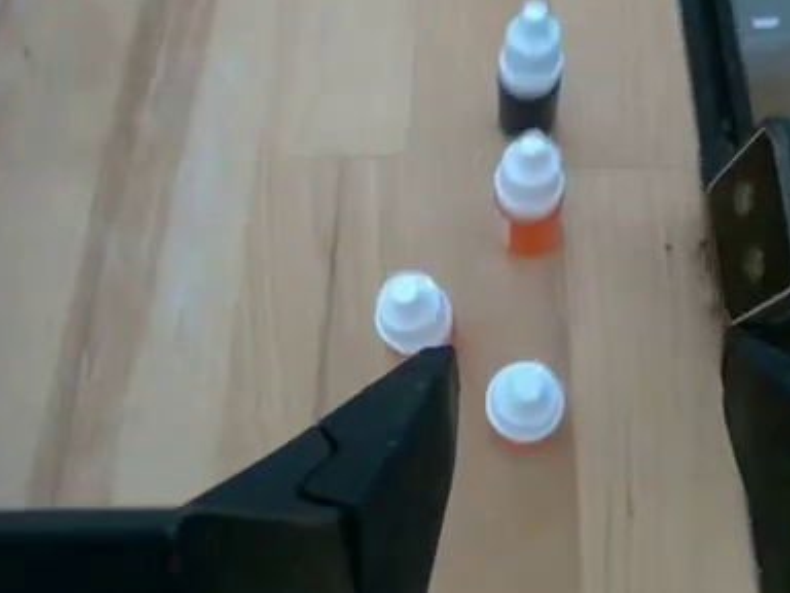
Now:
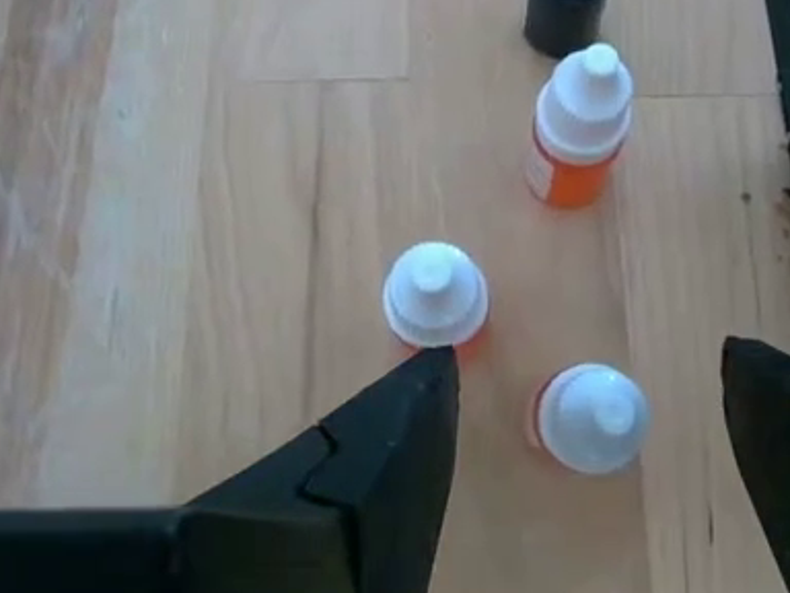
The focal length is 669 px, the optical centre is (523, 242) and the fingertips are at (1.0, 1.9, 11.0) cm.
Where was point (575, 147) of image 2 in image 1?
[523, 207]
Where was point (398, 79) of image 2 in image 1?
[399, 155]
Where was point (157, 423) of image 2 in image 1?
[206, 409]
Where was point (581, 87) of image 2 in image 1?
[523, 163]
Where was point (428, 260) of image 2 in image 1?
[403, 284]
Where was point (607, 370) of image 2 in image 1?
[554, 380]
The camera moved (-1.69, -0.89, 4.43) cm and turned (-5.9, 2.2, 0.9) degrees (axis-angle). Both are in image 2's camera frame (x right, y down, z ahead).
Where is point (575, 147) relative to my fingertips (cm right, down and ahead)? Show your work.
In image 1: (523, 207)
Lens distortion: small
With the camera's turn undone = (523, 207) rotated by (5.9, -2.2, -0.9) degrees = (496, 137)
Disparity in x = 496 - 575 = -79 px
Pixels from centre = 496 - 523 = -27 px
Depth = (focal length * move right - pixels from centre * move ahead) / disparity = (669 * (-1.69) - (-27) * 4.43) / (-79) = (-1130.61 - (-119.61)) / (-79) = -1011 / (-79) = 12.8 cm
Right of the camera = (x - centre x) * depth / focal length = (575 - 523) * 12.8 / 669 = 1.0 cm
Down from the camera = (y - centre y) * depth / focal length = (147 - 242) * 12.8 / 669 = -1.8 cm
Offset = (right, down, depth) - fingertips = (1.0, -1.8, 12.8) - (1.0, 1.9, 11.0) = (0.0, -3.7, 1.8) cm
Would the fingertips close on that exact spot? no
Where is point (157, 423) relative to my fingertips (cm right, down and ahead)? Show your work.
In image 1: (206, 409)
Lens distortion: small
With the camera's turn undone = (206, 409) rotated by (5.9, -2.2, -0.9) degrees = (183, 345)
Disparity in y = 345 - 423 = -78 px
Pixels from centre = 345 - 242 = 103 px
Depth = (focal length * move down - pixels from centre * move ahead) / disparity = (669 * (-0.89) - 103 * 4.43) / (-78) = (-595.41 - 456.29) / (-78) = -1051.7 / (-78) = 13.5 cm
Right of the camera = (x - centre x) * depth / focal length = (157 - 523) * 13.5 / 669 = -7.4 cm
Down from the camera = (y - centre y) * depth / focal length = (423 - 242) * 13.5 / 669 = 3.7 cm
Offset = (right, down, depth) - fingertips = (-7.4, 3.7, 13.5) - (1.0, 1.9, 11.0) = (-8.4, 1.8, 2.5) cm
Would the fingertips close on that exact spot? no
